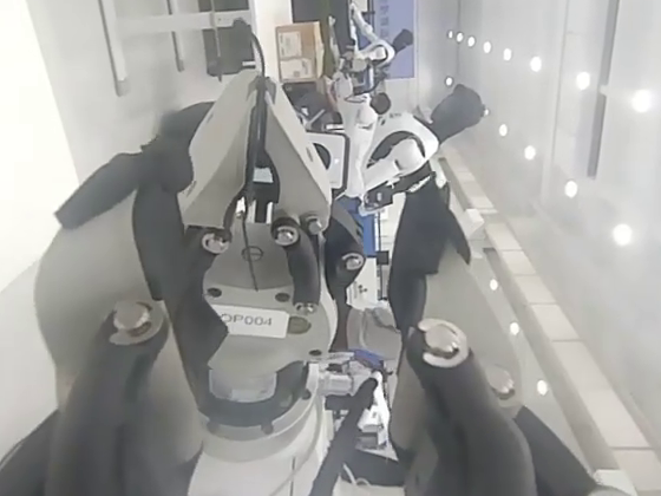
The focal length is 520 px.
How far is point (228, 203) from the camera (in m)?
0.163
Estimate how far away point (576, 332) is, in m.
5.924
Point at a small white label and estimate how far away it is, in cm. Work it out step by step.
Location: (252, 322)
Endpoints: (220, 316), (287, 327)
Span in pixels = √((287 − 220)² + (327 − 316)²) = 68 px
Physical span ≈ 2.7 cm
Depth = focal length × physical span / span in pixels = 520 × 2.7 / 68 = 20.6 cm
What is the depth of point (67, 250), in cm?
10.3
